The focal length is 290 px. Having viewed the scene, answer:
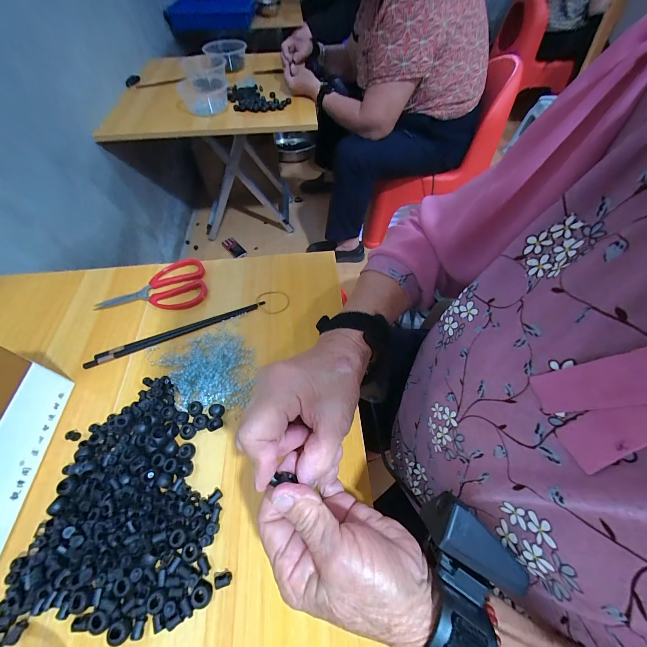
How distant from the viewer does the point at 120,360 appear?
39.1 cm

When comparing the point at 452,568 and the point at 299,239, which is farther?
the point at 299,239

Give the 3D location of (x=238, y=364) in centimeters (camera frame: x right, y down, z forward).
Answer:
(-11.2, 5.4, 37.6)

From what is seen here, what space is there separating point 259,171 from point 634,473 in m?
1.400

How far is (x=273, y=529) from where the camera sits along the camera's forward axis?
0.199 meters

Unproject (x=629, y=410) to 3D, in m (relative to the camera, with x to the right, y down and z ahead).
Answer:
(0.161, 0.046, 0.150)

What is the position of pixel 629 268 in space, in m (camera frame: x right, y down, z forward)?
(0.167, -0.030, 0.155)

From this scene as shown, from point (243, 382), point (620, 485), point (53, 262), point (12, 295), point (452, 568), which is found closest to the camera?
point (620, 485)

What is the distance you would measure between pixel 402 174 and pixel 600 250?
2.965 feet

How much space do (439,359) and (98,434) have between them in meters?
0.394

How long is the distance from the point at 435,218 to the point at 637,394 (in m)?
0.215

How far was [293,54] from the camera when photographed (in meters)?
0.848

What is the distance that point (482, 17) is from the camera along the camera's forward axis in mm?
688

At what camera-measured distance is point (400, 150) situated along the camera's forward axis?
869 millimetres

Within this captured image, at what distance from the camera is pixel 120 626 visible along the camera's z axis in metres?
0.243

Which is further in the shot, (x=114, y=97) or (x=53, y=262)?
(x=114, y=97)

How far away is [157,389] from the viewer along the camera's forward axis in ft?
1.161

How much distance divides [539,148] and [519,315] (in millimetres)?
124

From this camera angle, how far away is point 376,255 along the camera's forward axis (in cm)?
32.6

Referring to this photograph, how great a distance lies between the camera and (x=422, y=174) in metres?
0.960

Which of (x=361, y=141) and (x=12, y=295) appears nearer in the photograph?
(x=12, y=295)

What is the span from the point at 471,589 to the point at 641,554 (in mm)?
94

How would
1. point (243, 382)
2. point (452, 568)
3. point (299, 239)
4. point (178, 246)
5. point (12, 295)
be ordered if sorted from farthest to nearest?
point (299, 239) → point (178, 246) → point (12, 295) → point (243, 382) → point (452, 568)
